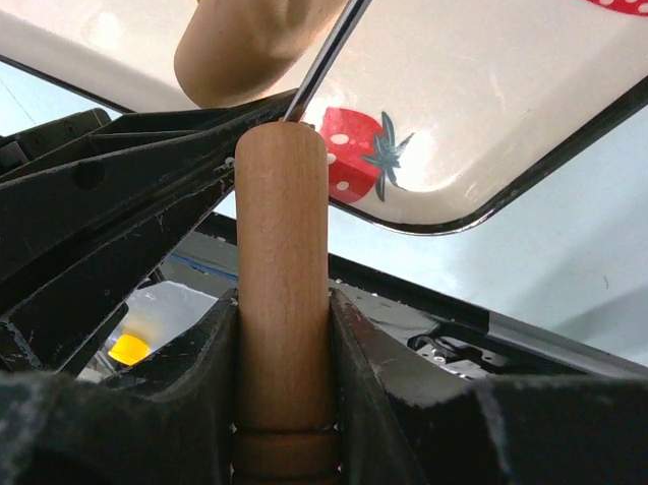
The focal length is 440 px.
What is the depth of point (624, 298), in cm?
27.8
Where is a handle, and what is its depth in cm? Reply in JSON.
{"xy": [285, 448], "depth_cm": 10.1}
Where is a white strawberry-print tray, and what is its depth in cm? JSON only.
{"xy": [471, 78], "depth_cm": 18.3}
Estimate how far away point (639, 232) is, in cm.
22.9
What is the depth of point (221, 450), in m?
0.076
